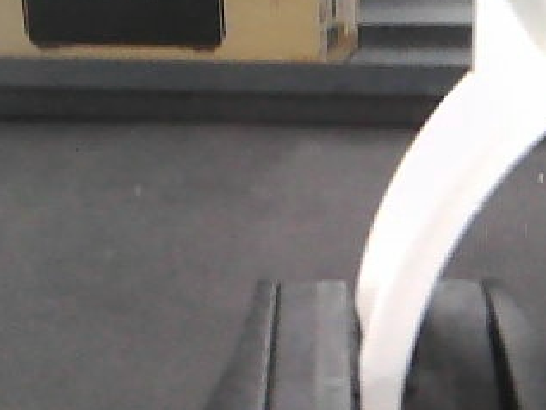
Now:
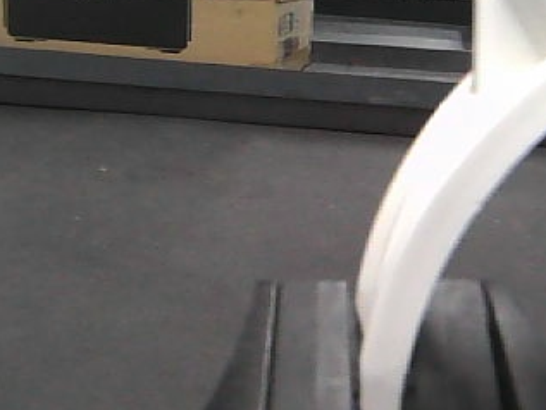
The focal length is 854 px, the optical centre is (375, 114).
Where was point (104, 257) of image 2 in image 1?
[138, 298]
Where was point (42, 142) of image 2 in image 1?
[73, 159]
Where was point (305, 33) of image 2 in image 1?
[351, 17]
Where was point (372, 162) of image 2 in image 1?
hidden
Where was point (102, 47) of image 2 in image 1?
[131, 50]
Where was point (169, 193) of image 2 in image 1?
[210, 214]
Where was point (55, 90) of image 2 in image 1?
[86, 99]
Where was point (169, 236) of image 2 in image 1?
[210, 268]
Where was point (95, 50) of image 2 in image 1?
[124, 54]
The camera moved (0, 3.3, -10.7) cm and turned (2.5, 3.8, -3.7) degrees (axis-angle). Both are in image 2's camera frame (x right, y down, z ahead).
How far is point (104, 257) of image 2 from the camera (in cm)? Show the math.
Match in image 1: (138, 298)
Lens distortion: small
Without the rotation = (138, 298) rotated by (-2.5, -3.8, 3.7) degrees = (60, 324)
Parallax in y = 324 - 257 = 67 px
Pixels from centre = 324 - 114 = 210 px
Depth = (focal length * move down - pixels from centre * move ahead) / parallax = (854 * 3.3 - 210 * (-10.7)) / 67 = (2818.2 - (-2247)) / 67 = 5065.2 / 67 = 75.6 cm
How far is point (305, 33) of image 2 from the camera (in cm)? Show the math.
Match in image 1: (351, 17)
Lens distortion: small
Without the rotation = (351, 17) rotated by (-2.5, -3.8, 3.7) degrees = (299, 51)
Parallax in y = 51 - 33 = 18 px
Pixels from centre = 51 - 114 = -63 px
Depth = (focal length * move down - pixels from centre * move ahead) / parallax = (854 * 3.3 - (-63) * (-10.7)) / 18 = (2818.2 - 674.1) / 18 = 2144.1 / 18 = 119.1 cm
